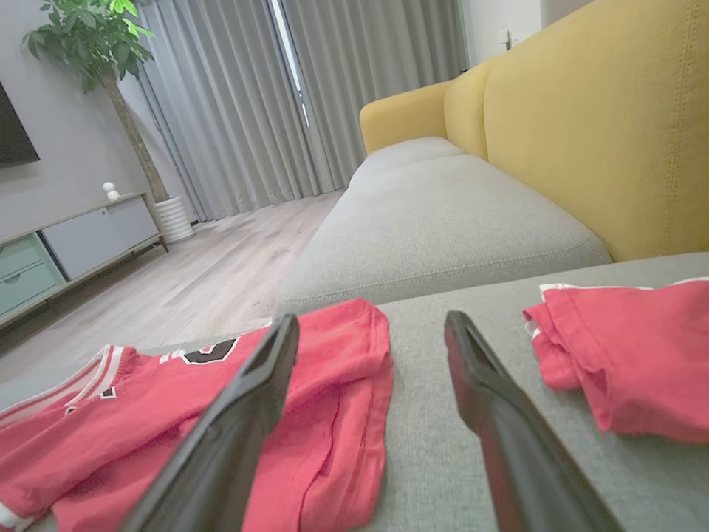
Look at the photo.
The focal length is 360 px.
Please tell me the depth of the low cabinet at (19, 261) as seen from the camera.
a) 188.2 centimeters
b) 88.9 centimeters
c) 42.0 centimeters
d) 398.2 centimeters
a
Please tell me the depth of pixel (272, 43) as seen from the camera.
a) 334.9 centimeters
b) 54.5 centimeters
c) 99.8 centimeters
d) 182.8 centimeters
a
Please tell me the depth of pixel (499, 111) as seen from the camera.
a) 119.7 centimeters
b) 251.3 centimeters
a
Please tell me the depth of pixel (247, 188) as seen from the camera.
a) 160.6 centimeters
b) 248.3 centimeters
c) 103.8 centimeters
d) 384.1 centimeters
d
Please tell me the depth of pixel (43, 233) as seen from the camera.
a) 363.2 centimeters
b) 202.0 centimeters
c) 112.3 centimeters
b
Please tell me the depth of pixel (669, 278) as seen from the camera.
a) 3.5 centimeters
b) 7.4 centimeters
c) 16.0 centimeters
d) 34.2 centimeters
d
